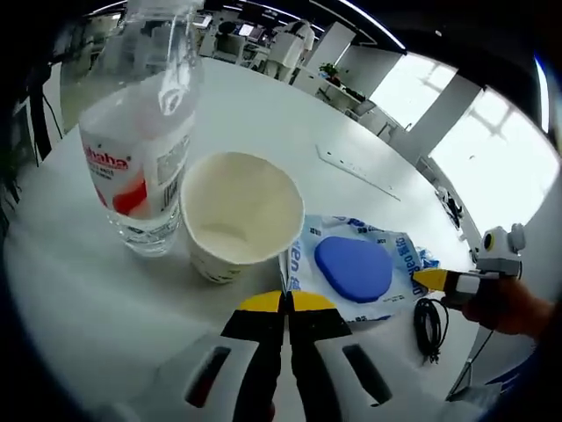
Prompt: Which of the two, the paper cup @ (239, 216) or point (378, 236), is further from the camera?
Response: point (378, 236)

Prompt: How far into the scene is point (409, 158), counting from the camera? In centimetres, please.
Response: approximately 144.5 cm

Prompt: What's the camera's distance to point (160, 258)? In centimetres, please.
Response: approximately 11.9 cm

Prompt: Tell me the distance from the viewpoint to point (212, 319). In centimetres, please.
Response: approximately 11.2 cm

